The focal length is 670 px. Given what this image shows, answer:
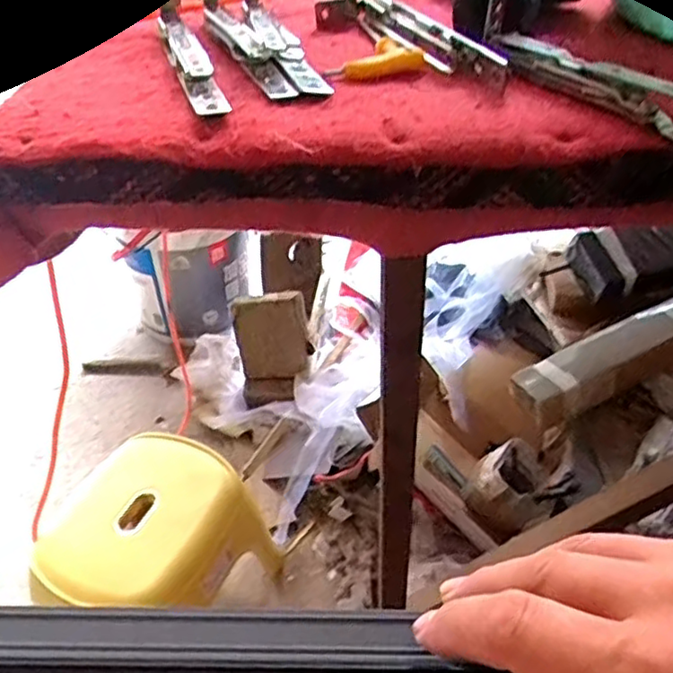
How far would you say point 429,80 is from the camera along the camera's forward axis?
442mm

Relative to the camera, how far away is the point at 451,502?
3.565 feet

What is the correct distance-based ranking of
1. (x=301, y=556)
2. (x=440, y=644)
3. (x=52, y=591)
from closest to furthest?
(x=440, y=644), (x=52, y=591), (x=301, y=556)

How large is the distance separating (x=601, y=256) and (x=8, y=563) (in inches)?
43.89

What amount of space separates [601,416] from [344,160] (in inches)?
32.62

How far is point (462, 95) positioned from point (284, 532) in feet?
2.817

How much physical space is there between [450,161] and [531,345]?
1064mm

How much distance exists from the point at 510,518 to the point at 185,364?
67.6 centimetres

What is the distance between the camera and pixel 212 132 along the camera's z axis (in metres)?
0.390

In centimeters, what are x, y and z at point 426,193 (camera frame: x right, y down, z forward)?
(5.2, -8.3, 38.7)

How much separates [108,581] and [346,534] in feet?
1.353

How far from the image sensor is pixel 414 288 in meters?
0.464

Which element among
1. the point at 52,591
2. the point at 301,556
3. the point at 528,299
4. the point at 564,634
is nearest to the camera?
the point at 564,634

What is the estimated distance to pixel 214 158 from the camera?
378 mm

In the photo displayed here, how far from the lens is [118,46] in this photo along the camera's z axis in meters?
0.511

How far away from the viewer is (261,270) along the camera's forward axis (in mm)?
1474

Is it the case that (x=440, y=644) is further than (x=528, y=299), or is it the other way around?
(x=528, y=299)

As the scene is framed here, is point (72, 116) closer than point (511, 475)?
Yes

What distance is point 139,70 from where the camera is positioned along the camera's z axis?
1.539 feet

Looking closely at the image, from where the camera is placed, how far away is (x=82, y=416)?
1352 mm

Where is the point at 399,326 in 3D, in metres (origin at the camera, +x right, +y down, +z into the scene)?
(0.047, -0.008, 0.496)

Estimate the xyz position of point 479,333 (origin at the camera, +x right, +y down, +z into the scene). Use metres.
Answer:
(0.294, -0.007, 1.378)

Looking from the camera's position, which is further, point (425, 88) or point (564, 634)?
point (425, 88)
